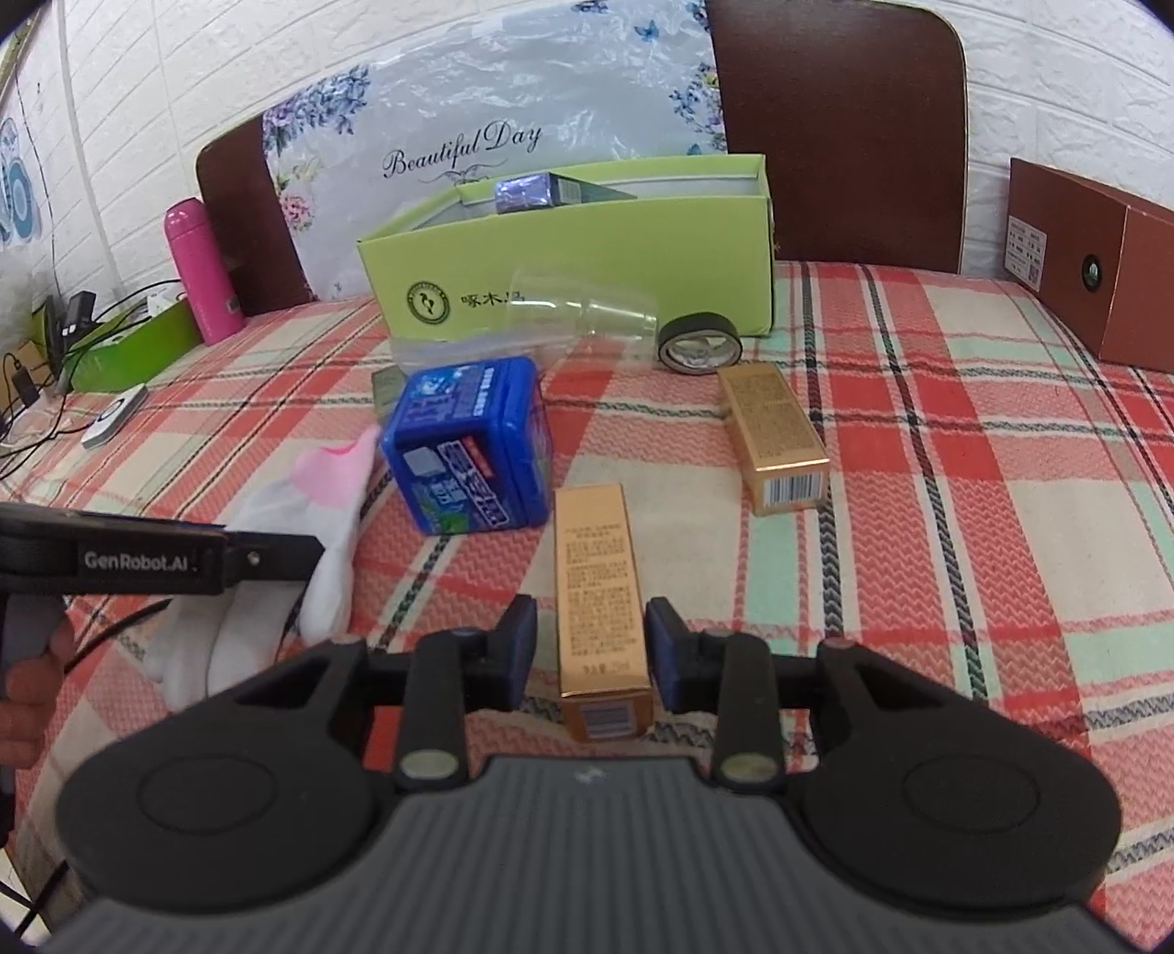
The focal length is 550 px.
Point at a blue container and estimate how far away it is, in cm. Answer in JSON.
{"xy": [474, 448], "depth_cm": 19.6}
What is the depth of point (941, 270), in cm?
38.0
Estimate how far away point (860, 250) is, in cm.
39.8
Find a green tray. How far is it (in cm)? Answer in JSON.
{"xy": [133, 346], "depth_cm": 48.5}
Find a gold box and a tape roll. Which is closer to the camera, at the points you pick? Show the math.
Gold box: at (599, 588), depth ~ 13.5 cm
Tape roll: at (698, 346), depth ~ 28.5 cm
Compare the depths: 13.5 < 28.5
Closer to the camera: gold box
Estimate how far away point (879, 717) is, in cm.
6.2
